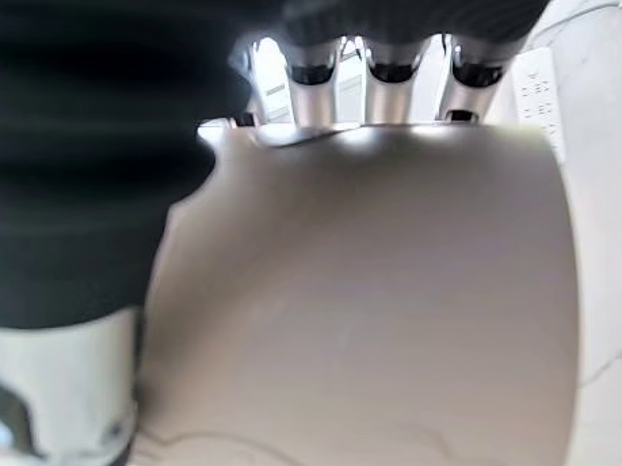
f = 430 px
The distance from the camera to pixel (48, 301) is 6 cm.
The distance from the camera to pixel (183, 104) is 6 cm.
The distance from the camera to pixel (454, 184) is 9 cm.
